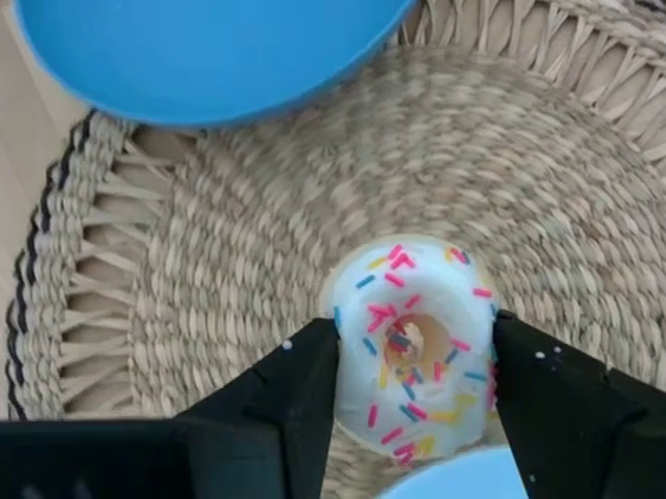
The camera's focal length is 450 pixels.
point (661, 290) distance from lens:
176 mm.
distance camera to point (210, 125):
179 mm.
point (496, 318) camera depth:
97 mm.
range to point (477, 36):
211 mm.
